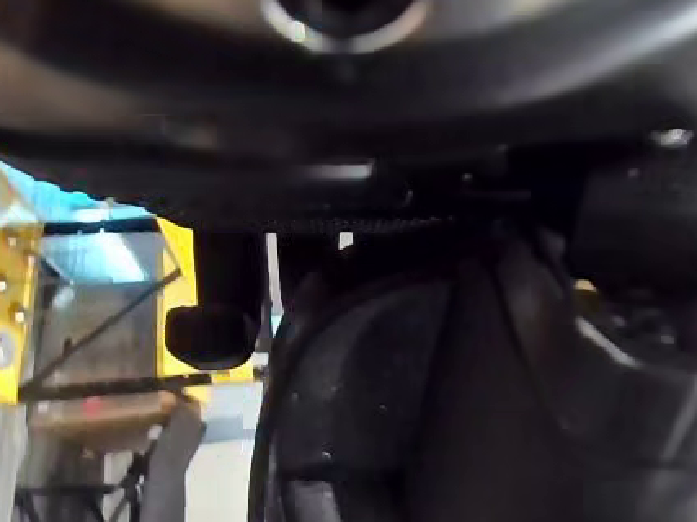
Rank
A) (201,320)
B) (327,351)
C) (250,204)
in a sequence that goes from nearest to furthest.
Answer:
(250,204)
(327,351)
(201,320)

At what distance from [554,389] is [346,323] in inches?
1.68

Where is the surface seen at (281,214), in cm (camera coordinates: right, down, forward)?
(-1.0, -0.6, 7.1)

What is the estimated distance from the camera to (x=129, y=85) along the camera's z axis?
0.047 meters

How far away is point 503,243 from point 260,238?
75 millimetres

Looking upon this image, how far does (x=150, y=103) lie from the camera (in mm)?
48

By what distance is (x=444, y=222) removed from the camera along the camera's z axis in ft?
0.264

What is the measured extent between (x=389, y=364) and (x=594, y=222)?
46mm

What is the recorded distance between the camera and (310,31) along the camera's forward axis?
45 millimetres

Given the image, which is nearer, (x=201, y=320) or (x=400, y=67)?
(x=400, y=67)

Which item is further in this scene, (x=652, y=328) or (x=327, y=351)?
(x=327, y=351)

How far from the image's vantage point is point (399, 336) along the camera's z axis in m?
0.086

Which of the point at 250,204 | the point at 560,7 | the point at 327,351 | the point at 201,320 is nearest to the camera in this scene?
the point at 560,7

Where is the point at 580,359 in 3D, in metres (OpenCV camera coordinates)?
(0.023, 0.010, 0.048)

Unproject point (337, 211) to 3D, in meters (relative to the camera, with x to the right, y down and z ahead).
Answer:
(-0.002, -0.006, 0.067)

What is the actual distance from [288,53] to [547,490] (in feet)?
0.168

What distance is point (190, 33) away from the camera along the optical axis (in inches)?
1.76

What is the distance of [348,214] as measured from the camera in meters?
0.070

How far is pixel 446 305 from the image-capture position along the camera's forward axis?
0.254 feet

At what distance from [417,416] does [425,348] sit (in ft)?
0.042

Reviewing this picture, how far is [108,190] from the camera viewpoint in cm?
6.2

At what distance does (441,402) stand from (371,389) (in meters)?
0.024

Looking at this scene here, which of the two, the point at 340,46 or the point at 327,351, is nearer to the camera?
the point at 340,46
